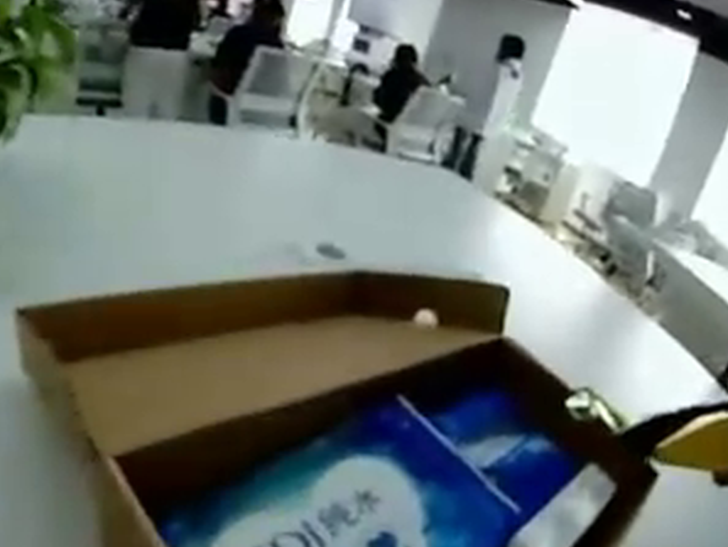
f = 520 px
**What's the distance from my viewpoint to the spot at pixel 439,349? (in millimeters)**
Depth: 329 millimeters.

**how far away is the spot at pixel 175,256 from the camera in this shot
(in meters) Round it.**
0.50 meters from the camera.

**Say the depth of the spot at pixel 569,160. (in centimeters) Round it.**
Its depth is about 506 centimeters.

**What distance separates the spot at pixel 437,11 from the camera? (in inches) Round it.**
Around 242 inches.

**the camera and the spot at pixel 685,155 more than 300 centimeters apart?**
Yep

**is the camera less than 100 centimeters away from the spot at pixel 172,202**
Yep

